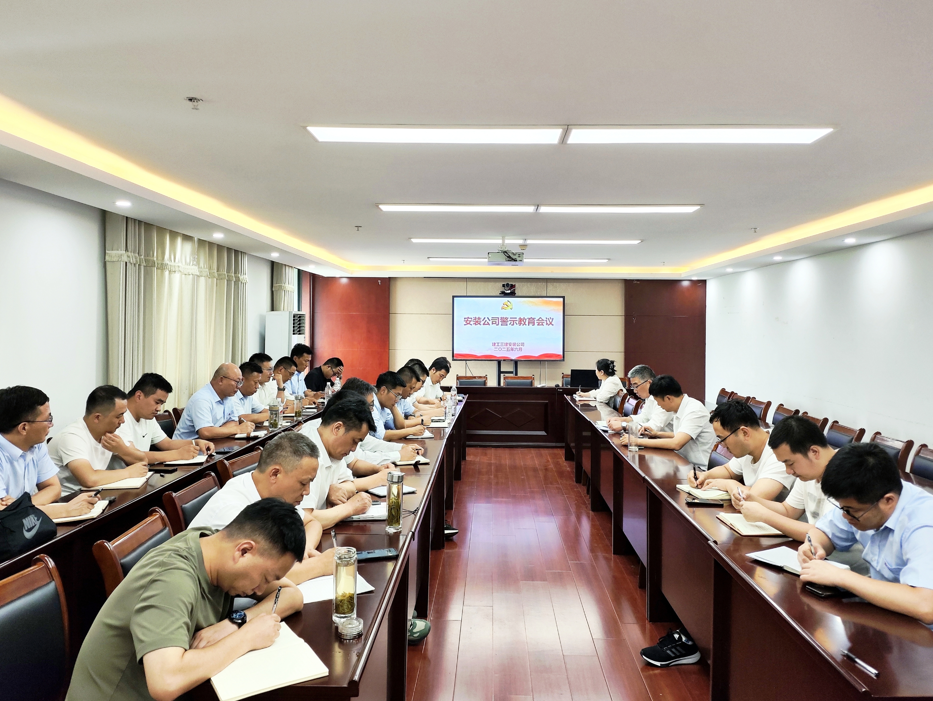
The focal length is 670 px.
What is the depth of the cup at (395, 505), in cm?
266.6
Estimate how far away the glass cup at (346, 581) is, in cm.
180.6
